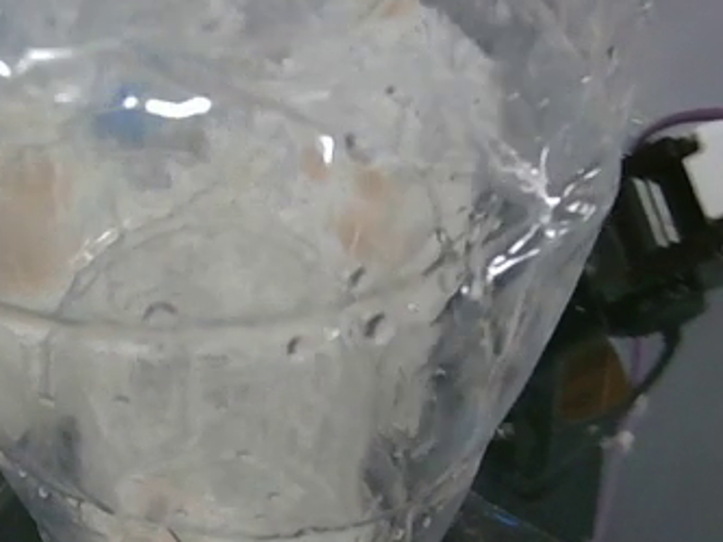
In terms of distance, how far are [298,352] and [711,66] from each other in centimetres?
74.1

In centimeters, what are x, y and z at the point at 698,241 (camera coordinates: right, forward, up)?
(15.6, 43.0, 1.3)

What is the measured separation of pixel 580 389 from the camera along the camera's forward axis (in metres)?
0.555

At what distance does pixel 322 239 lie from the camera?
0.218 ft

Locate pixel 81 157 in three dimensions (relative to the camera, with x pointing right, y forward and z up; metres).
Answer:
(-0.022, 0.065, 0.009)

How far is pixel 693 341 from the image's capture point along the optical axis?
66.7 cm

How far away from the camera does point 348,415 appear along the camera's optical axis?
66 mm

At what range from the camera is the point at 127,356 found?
2.41 inches

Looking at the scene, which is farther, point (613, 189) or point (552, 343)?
point (552, 343)

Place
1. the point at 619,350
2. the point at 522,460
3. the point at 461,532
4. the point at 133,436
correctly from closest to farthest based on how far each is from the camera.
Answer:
the point at 133,436, the point at 461,532, the point at 522,460, the point at 619,350

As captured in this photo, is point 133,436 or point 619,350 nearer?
point 133,436

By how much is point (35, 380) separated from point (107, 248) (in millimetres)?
12

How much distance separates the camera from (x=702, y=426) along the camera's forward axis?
62.5 cm

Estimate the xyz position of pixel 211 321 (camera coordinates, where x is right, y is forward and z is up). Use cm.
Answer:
(-1.1, 6.2, -0.4)

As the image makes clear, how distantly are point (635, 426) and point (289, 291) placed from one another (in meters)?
0.559

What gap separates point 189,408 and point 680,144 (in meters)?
0.417

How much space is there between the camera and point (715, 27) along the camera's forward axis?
708 millimetres

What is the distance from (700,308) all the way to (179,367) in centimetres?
42.5

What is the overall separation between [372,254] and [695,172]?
0.399 meters

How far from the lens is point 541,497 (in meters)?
0.494

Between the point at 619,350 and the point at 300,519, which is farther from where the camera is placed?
the point at 619,350

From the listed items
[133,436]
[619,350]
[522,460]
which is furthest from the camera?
[619,350]

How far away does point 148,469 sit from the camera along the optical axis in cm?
6.4
